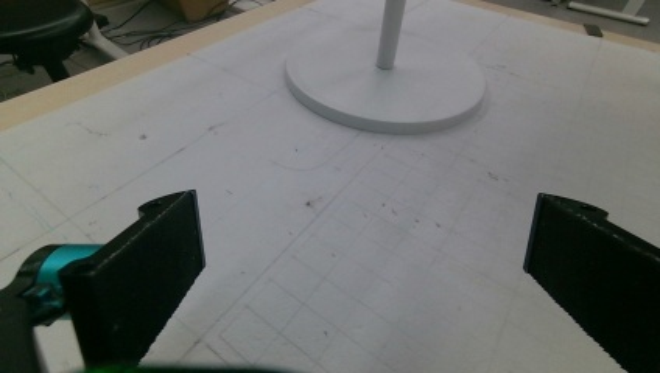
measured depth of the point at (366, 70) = 35.4 cm
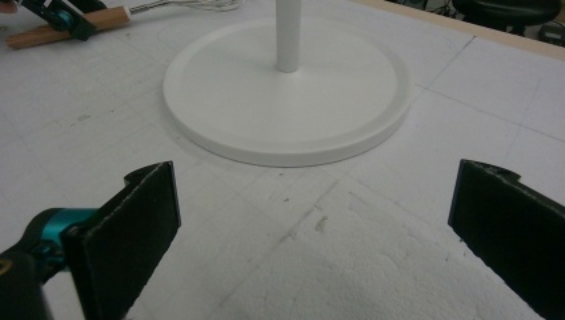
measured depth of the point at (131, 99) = 23.7 cm
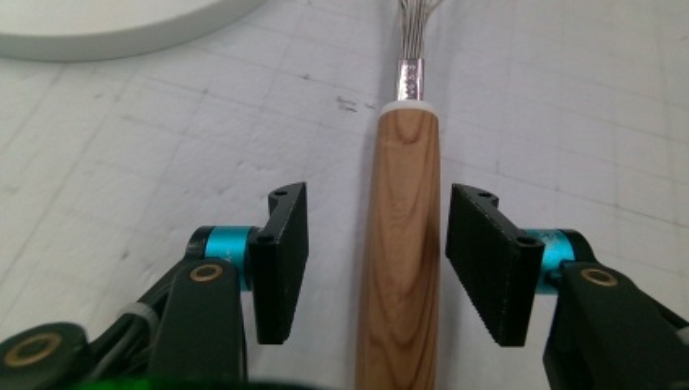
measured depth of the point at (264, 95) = 14.1 cm
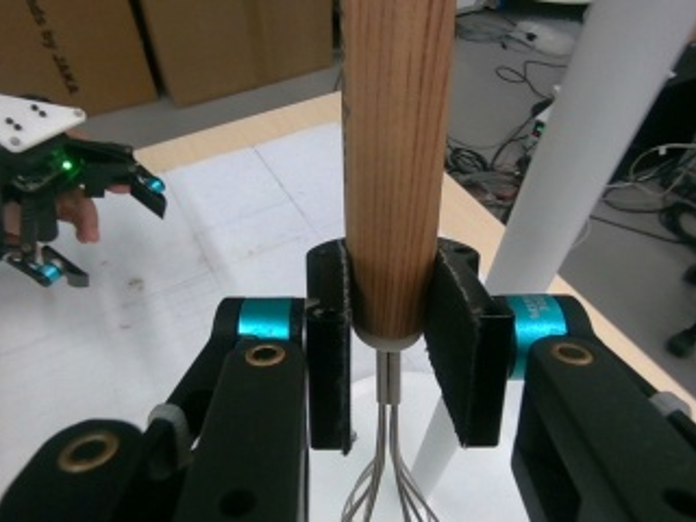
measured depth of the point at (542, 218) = 12.4 cm
